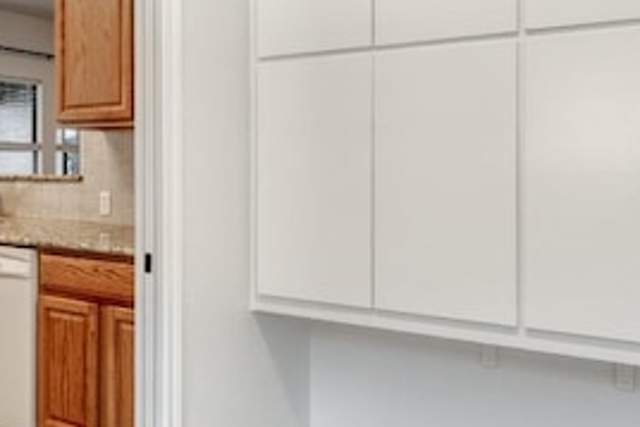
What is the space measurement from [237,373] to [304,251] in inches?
19.6

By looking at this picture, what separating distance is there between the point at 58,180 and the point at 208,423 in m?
1.85

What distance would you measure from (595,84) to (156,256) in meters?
1.38

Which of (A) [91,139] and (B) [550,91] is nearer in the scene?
(B) [550,91]

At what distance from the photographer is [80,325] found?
2694mm

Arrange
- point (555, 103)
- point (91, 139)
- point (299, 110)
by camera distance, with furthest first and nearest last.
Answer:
point (91, 139)
point (299, 110)
point (555, 103)

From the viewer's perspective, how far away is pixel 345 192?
7.75 ft

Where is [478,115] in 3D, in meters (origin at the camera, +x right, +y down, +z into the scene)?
(0.47, -0.31, 2.14)

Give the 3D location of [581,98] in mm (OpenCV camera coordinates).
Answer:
(728, -332, 2011)

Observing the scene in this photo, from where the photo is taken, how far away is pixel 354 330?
289 cm

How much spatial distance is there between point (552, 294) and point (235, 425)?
1.17 meters

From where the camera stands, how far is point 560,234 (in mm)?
2051

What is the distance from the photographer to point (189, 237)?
2216 mm

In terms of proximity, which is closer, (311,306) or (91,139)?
(311,306)

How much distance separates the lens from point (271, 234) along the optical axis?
2.47m

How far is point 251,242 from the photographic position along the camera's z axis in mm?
2505

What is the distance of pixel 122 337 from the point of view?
2.60 m

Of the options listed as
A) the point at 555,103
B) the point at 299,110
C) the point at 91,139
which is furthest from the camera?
the point at 91,139

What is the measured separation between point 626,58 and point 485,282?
0.75m

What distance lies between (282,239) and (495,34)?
982mm

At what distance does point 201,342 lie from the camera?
7.50 feet

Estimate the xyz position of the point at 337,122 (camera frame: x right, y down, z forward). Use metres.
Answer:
(0.05, -0.32, 2.36)
